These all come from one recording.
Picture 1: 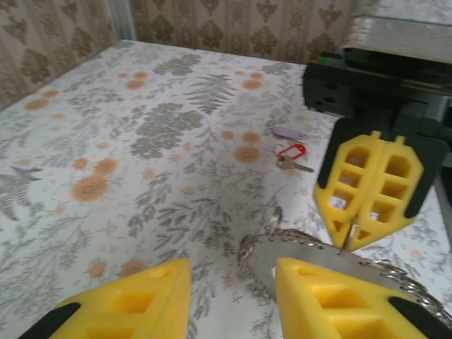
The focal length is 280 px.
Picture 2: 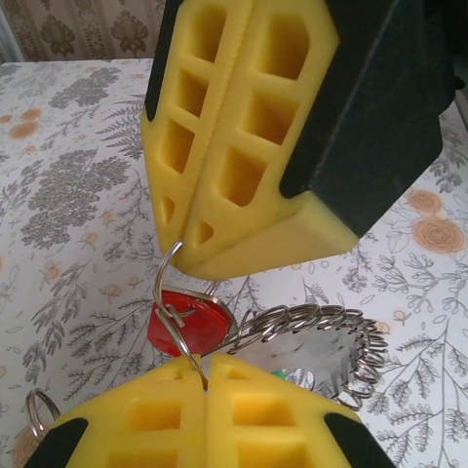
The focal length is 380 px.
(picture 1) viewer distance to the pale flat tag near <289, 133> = 0.439 m
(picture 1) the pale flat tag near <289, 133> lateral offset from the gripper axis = Right: 0.094 m
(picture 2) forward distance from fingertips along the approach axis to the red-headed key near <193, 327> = 0.021 m
